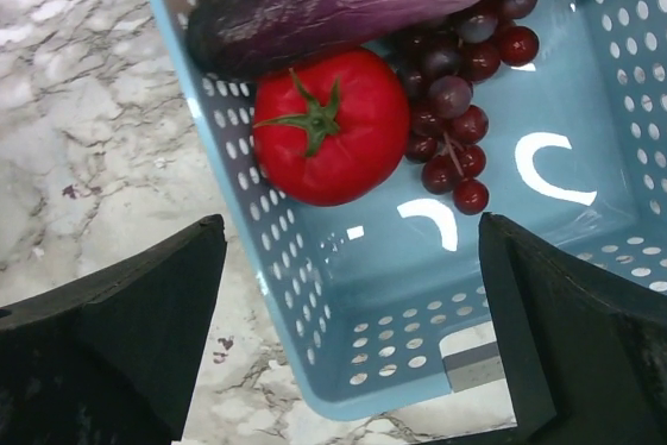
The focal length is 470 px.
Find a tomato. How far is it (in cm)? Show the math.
Pixel: (333, 119)
Opposite edges: (257, 156), (407, 106)
Apparent size = √((407 - 257)² + (156 - 106)²) = 158 px
True size ≈ 7.4 cm
Distance = focal length · true size / apparent size = 470 · 7.4 / 158 = 22.0 cm
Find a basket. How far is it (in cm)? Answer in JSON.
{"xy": [610, 145], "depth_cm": 27.2}
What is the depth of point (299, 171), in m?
0.214
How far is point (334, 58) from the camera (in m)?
0.206
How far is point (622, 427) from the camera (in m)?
0.068
